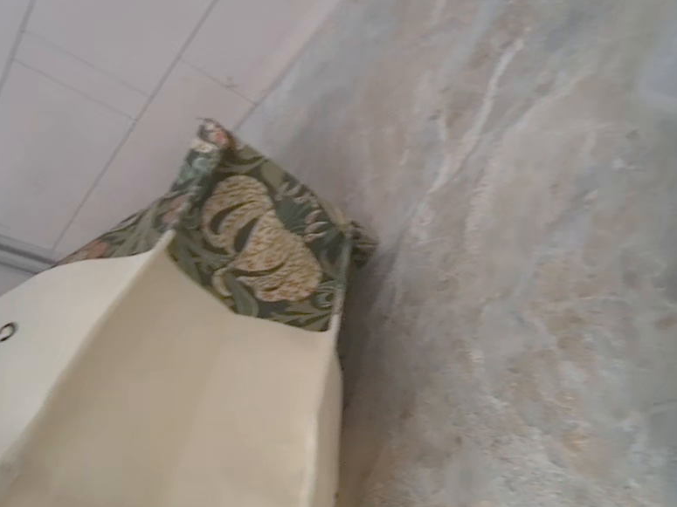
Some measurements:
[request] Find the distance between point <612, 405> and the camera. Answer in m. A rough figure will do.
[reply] Around 0.23 m.
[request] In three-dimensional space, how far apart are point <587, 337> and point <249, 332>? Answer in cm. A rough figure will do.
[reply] It comes to 16 cm.
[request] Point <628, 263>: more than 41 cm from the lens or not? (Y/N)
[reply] N
